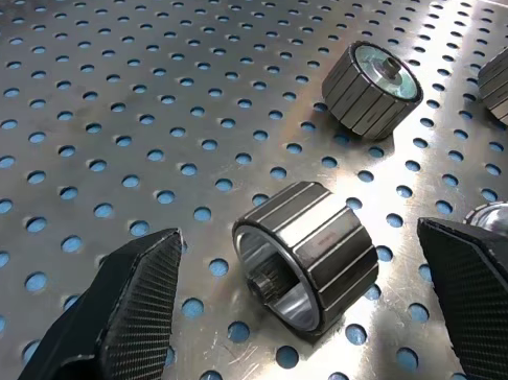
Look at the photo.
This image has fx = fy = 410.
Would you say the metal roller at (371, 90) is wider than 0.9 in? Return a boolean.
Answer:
True
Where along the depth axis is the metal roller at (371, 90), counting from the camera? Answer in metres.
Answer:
About 0.152 m
